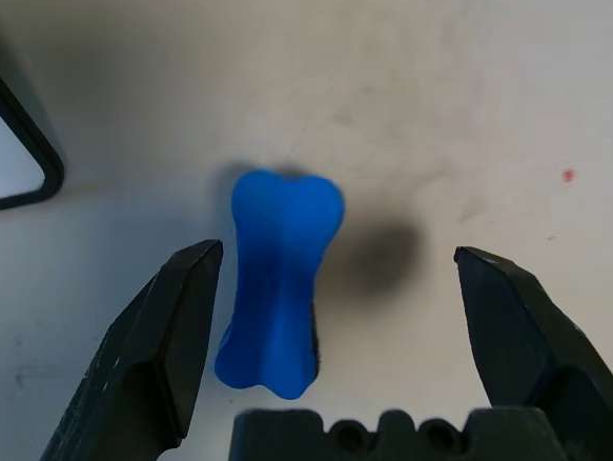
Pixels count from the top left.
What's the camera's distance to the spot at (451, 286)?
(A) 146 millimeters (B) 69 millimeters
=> (A) 146 millimeters
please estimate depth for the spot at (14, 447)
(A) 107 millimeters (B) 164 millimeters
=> (B) 164 millimeters
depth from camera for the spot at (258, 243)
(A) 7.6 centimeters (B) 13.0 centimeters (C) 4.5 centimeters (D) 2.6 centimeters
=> (B) 13.0 centimeters
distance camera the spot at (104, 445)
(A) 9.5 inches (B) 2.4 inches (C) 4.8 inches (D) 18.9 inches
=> (B) 2.4 inches
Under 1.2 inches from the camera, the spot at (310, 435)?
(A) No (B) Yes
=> (A) No
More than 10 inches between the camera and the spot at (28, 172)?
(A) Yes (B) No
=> (B) No
